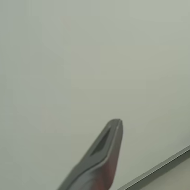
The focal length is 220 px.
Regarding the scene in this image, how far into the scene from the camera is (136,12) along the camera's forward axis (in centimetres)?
58.9

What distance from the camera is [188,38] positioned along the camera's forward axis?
66.9 centimetres

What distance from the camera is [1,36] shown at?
0.510 metres

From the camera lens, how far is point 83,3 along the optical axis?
54.2cm

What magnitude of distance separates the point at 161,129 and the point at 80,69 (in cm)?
34.3

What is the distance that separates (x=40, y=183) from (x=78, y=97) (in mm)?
252

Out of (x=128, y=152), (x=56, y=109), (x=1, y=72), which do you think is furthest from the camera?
(x=128, y=152)

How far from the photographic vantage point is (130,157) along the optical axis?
71.2 cm

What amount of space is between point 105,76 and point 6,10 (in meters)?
0.250

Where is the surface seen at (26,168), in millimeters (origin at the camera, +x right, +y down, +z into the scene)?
(-167, 186, 603)

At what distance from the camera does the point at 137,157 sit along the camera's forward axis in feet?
2.364

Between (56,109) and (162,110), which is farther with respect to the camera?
(162,110)

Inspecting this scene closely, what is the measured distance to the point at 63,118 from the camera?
601mm

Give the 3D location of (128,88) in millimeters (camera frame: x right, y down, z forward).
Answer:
(97, -21, 642)

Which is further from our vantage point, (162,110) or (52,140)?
(162,110)

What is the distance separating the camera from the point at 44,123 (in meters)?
0.587

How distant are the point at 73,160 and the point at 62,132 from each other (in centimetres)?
9.2

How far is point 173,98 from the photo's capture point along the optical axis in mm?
709

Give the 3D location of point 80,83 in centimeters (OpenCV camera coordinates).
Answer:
(-3.2, -3.0, 59.2)

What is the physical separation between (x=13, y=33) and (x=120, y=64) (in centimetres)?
25.1

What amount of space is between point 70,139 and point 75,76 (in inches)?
6.66

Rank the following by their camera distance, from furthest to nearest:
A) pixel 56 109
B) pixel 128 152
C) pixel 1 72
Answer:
pixel 128 152 → pixel 56 109 → pixel 1 72
